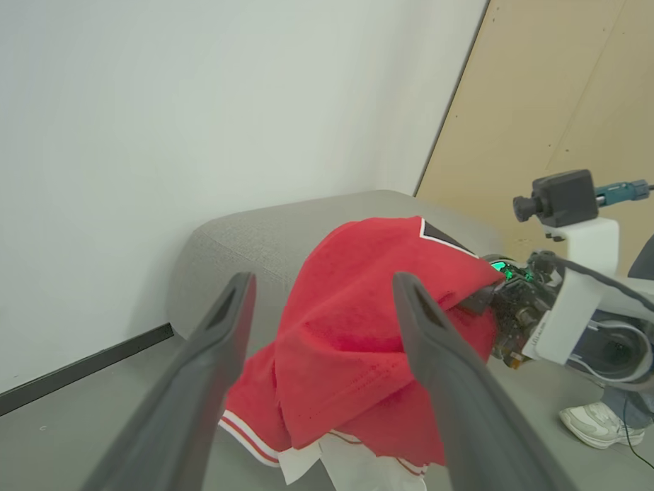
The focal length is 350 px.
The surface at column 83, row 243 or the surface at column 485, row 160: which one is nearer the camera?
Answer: It looks like the surface at column 83, row 243 is nearer.
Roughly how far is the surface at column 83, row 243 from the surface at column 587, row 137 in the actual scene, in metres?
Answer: About 1.91 m.
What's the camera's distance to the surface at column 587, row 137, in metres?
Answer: 1.53 m.
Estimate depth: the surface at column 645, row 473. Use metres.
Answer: 0.81 m from the camera.
